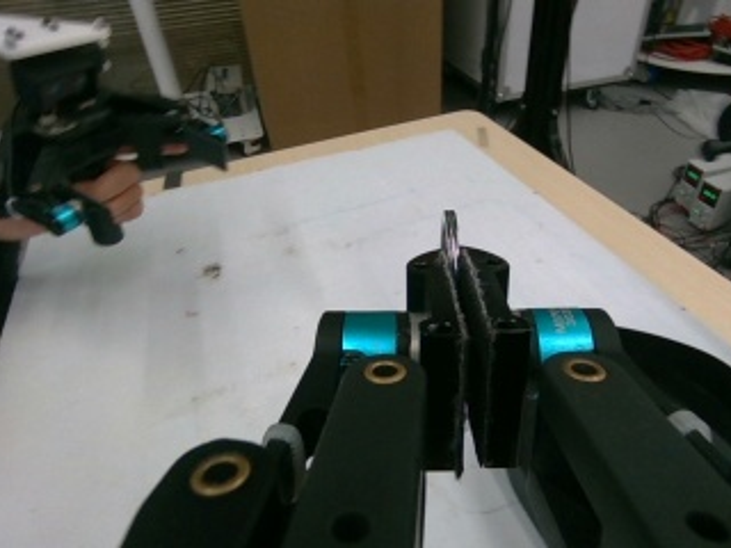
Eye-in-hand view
The Euclidean distance from the surface at [85, 476] to the surface at [656, 332] measures 398 mm.
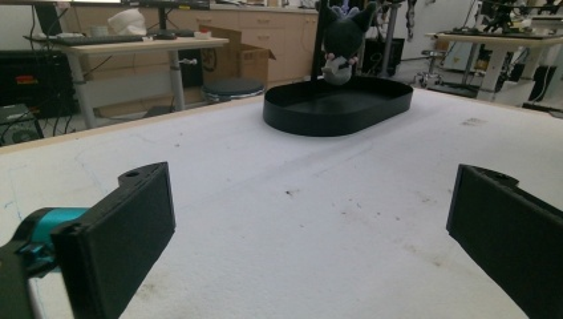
The Euclidean distance from the surface at [319, 59] to the surface at [28, 136] measures 1472 mm.
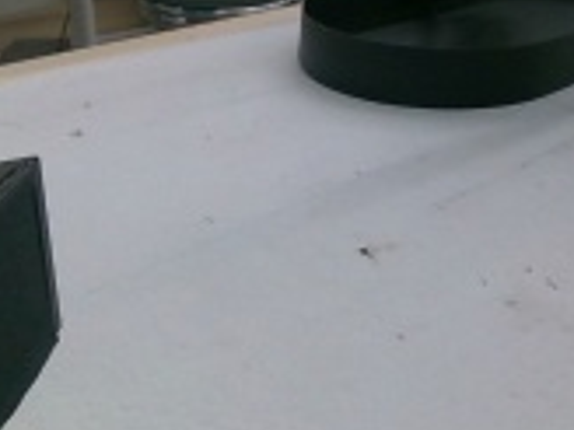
The Euclidean distance from the tray at [439, 61] to the surface at [565, 225] measures 116 mm.
